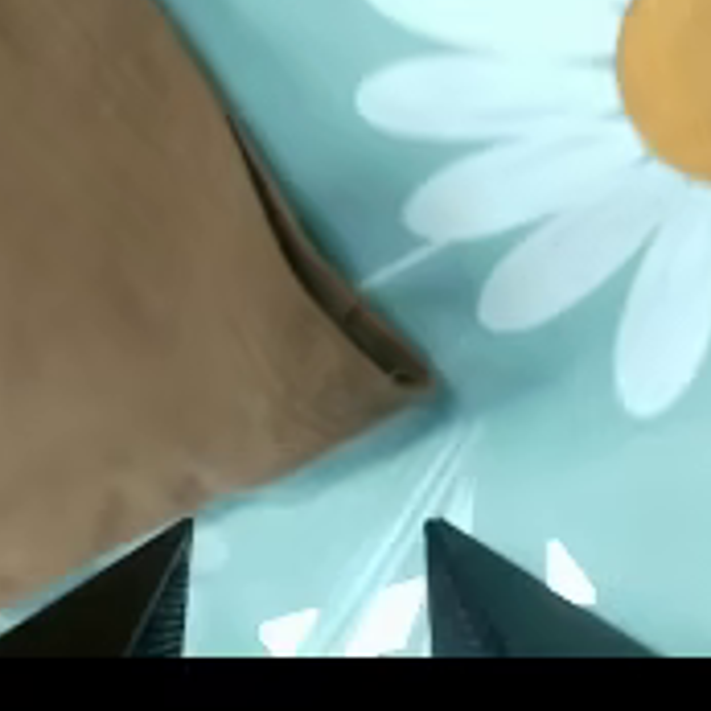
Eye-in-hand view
**Question:** farther from camera: the point at x=622, y=186 or the point at x=659, y=556?
(A) the point at x=659, y=556 (B) the point at x=622, y=186
**Answer:** A

**Question:** Which is further into the scene, the point at x=182, y=560 or the point at x=269, y=376?
(A) the point at x=182, y=560 (B) the point at x=269, y=376
**Answer:** B

**Question:** Let me know the depth of the point at x=602, y=384.
(A) 180 millimeters (B) 356 millimeters
**Answer:** A

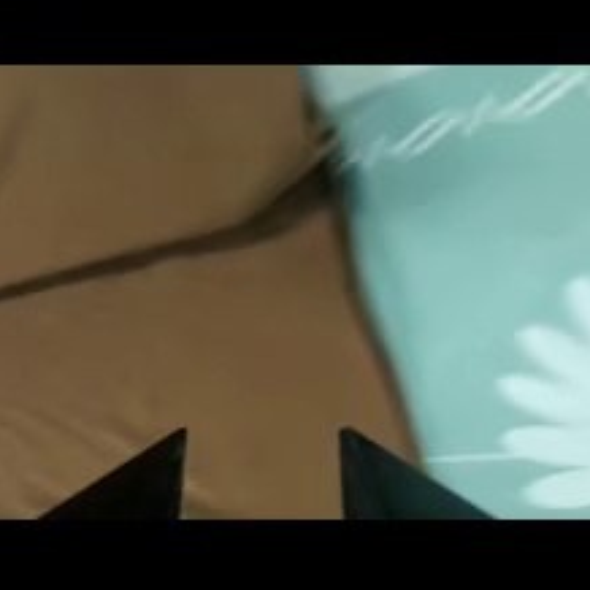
**Question:** farther from camera: the point at x=345, y=163 or the point at x=550, y=152?
(A) the point at x=550, y=152 (B) the point at x=345, y=163
**Answer:** B

**Question:** Which is further into the scene, the point at x=266, y=312 or the point at x=431, y=253?
(A) the point at x=431, y=253 (B) the point at x=266, y=312
**Answer:** B

**Question:** Let me know the depth of the point at x=96, y=442.
(A) 989 millimeters (B) 348 millimeters (C) 587 millimeters
**Answer:** B

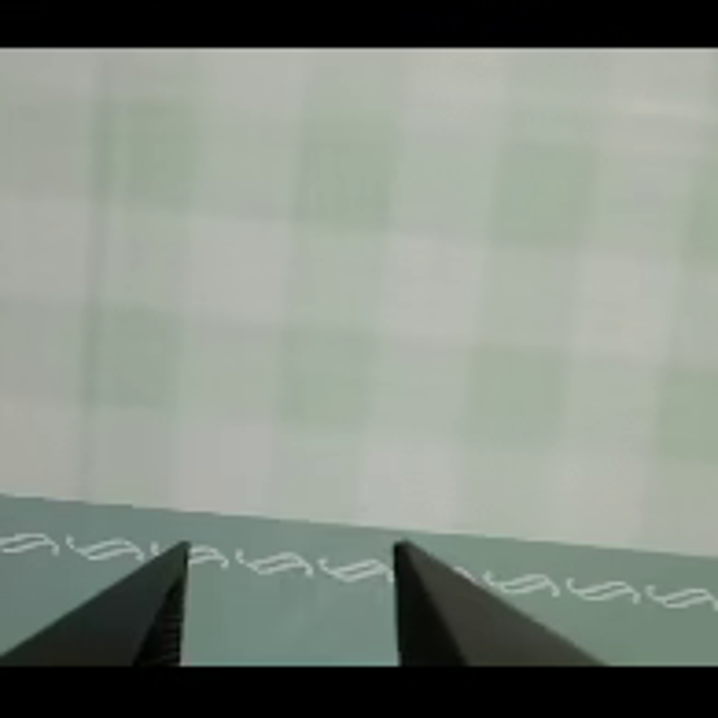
**Question:** farther from camera: the point at x=93, y=609 or the point at x=333, y=281?
(A) the point at x=93, y=609 (B) the point at x=333, y=281
**Answer:** B

**Question:** Let me know the depth of the point at x=554, y=263.
(A) 43 millimeters (B) 87 millimeters (C) 176 millimeters (D) 359 millimeters
**Answer:** D

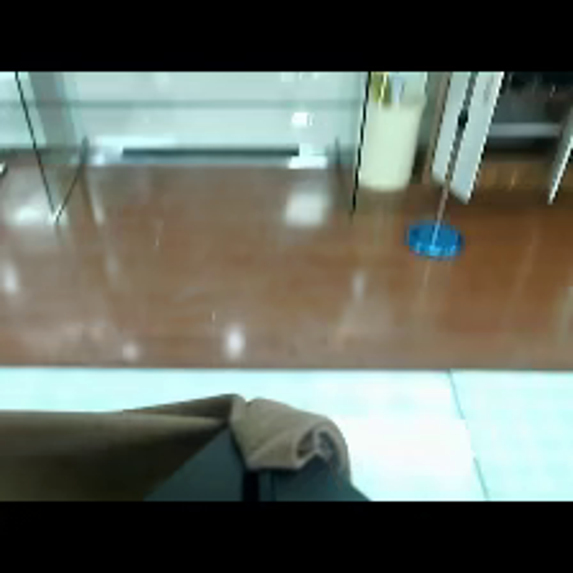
**Question:** farther from camera: the point at x=525, y=469 or the point at x=328, y=267?
(A) the point at x=328, y=267 (B) the point at x=525, y=469
**Answer:** A

**Question:** Let me know the depth of the point at x=139, y=162.
(A) 1411 millimeters (B) 873 millimeters
**Answer:** A

